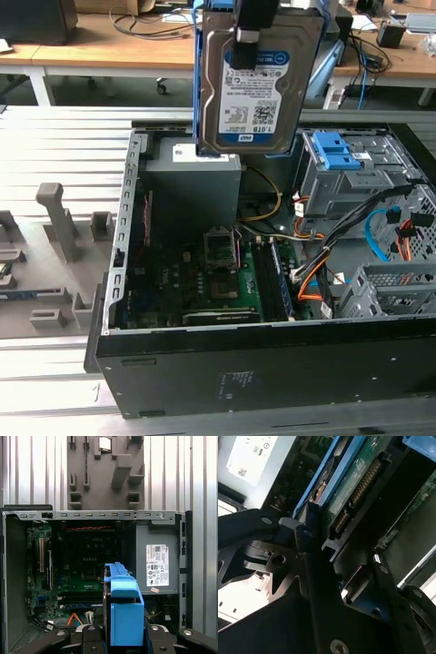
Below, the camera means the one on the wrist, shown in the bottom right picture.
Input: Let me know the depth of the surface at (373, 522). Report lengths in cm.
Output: ~12.3 cm
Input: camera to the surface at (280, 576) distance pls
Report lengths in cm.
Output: ~10.7 cm
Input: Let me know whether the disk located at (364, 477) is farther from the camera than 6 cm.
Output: yep
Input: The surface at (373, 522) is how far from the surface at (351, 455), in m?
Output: ~0.046 m
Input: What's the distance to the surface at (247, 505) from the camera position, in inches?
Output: ~13.1 in
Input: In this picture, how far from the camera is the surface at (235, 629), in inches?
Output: ~2.5 in
